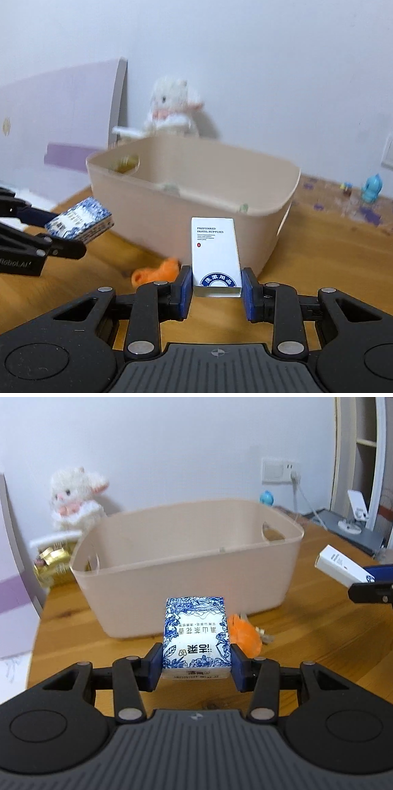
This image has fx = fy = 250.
nearer the camera, the surface at (50, 130) or the white box near (216, 257) = the white box near (216, 257)
distant one of the surface at (180, 81), the surface at (125, 183) = the surface at (180, 81)
Euclidean the surface at (292, 222)–the white box near (216, 257) = 13.7 inches
distance from camera to the surface at (278, 312) = 2.8 inches
lens-to-surface at (292, 222) distance = 17.7 inches
camera proximity the surface at (357, 83) vs the surface at (247, 120) = the surface at (357, 83)
spatial distance the surface at (125, 183) to the surface at (357, 83) = 23.3 inches
